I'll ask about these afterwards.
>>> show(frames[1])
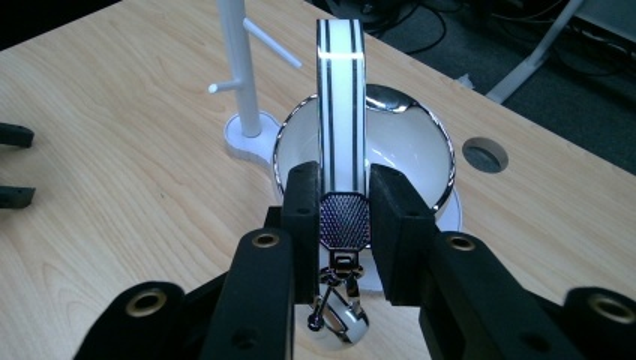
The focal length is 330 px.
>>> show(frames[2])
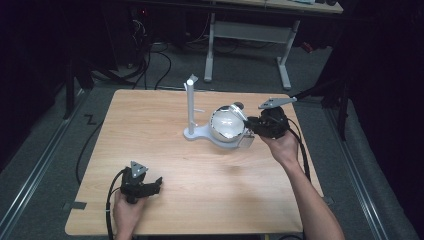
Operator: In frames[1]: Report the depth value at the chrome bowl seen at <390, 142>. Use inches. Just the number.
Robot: 10.8
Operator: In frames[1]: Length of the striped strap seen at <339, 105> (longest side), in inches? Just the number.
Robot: 2.2
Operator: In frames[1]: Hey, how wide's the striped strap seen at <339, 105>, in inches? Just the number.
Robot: 0.6
